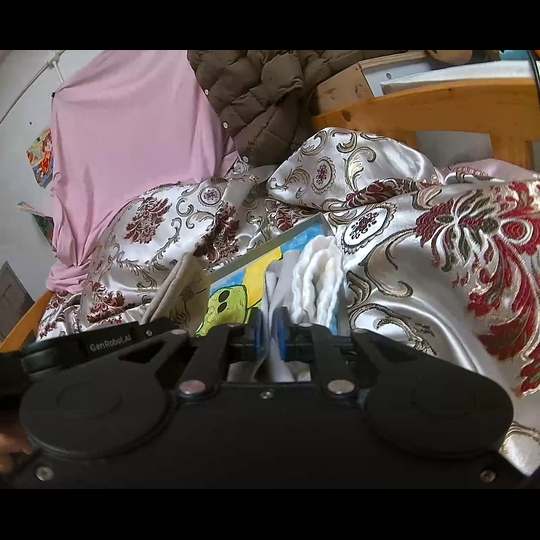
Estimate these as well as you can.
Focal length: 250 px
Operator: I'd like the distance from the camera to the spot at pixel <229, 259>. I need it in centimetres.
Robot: I'd estimate 54.6 cm.
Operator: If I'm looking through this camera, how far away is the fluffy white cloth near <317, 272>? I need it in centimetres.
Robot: The fluffy white cloth near <317, 272> sits about 14.6 cm away.
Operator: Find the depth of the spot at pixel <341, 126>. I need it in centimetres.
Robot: 44.3 cm or so.
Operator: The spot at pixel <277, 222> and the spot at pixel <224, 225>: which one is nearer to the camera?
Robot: Going with the spot at pixel <277, 222>.
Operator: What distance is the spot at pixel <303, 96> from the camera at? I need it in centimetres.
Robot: Its depth is about 51.4 cm.
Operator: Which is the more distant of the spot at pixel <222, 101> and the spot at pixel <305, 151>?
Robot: The spot at pixel <222, 101>.
